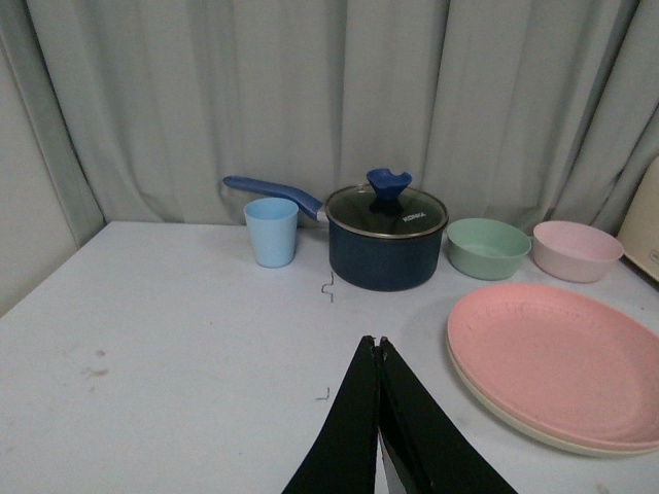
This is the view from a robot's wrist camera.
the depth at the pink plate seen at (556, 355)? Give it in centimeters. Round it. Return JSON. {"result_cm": 45}
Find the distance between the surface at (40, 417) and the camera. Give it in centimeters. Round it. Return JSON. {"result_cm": 38}
